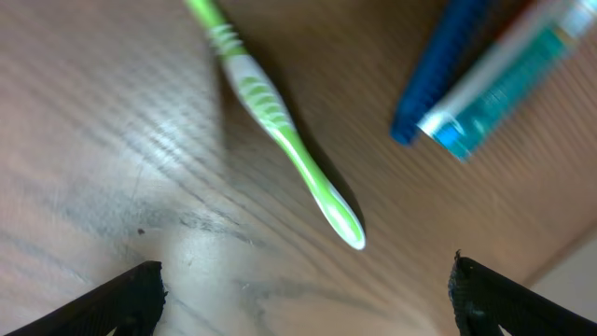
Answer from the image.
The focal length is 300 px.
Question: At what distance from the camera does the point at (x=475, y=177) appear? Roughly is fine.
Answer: About 17 centimeters.

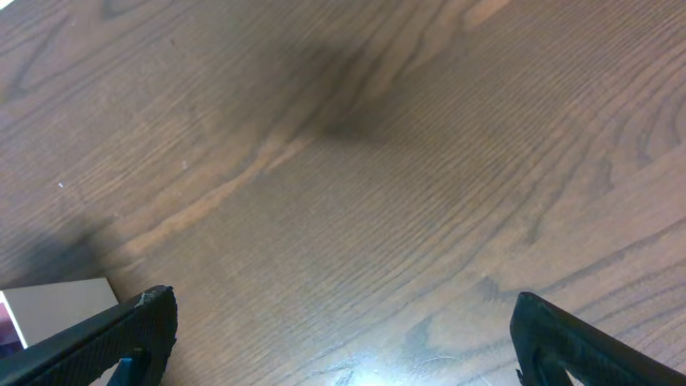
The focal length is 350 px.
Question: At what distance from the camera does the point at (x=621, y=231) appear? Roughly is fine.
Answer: About 27 centimeters.

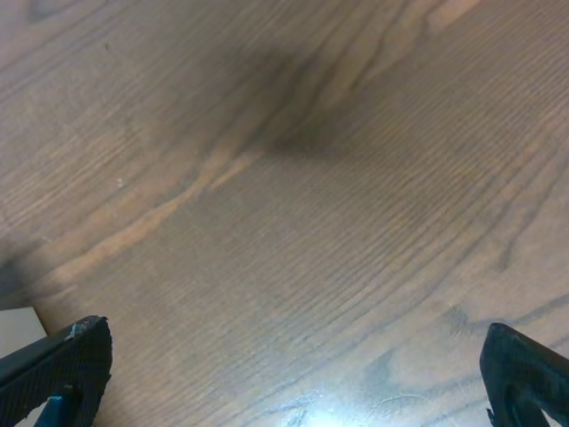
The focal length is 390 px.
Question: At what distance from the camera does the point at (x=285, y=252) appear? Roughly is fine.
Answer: About 31 centimeters.

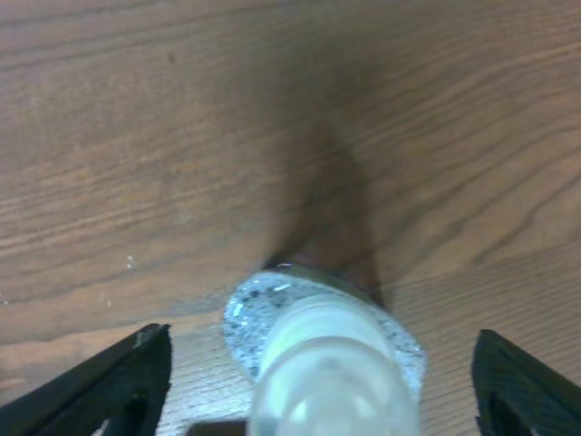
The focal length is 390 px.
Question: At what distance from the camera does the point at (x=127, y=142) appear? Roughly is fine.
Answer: About 26 centimeters.

